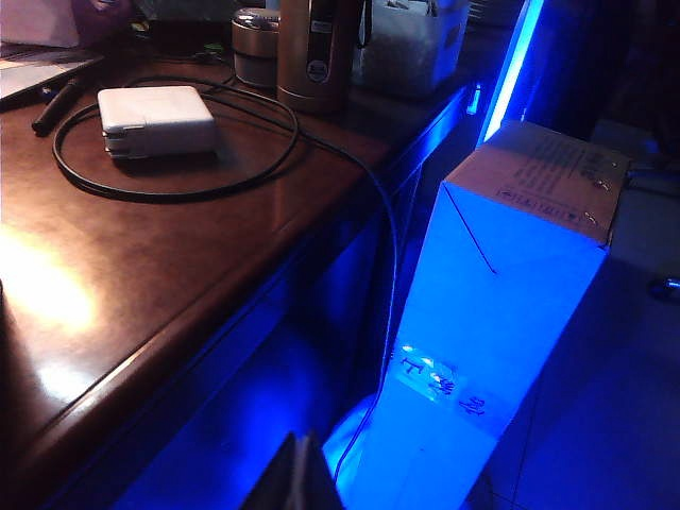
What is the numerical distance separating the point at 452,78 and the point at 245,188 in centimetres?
38.1

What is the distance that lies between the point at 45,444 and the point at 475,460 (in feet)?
1.203

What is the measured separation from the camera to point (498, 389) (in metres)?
0.389

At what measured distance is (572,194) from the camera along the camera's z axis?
1.106 feet

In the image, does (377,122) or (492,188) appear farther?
(377,122)

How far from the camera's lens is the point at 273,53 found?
486 mm

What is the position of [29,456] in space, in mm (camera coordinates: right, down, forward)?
(-119, 76, 181)

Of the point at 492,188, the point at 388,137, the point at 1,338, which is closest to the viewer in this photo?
the point at 1,338

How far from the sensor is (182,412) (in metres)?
0.243

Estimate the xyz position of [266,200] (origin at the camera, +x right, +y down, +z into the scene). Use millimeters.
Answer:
(-56, -37, 339)

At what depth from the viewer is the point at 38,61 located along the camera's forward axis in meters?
0.462

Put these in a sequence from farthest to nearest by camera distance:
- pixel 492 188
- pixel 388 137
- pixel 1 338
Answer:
pixel 388 137 > pixel 492 188 > pixel 1 338

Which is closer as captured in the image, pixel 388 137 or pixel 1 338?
pixel 1 338

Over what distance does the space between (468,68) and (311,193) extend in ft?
1.369

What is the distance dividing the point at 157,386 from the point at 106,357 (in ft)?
0.086

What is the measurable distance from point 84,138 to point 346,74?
239 millimetres

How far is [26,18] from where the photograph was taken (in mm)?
464

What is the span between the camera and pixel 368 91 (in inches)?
21.44

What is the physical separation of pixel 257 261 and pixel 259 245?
0.050 ft

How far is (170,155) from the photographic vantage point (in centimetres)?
37.3

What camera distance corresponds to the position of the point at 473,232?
332mm

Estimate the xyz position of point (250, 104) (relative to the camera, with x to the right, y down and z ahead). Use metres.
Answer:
(-0.093, -0.145, 0.472)
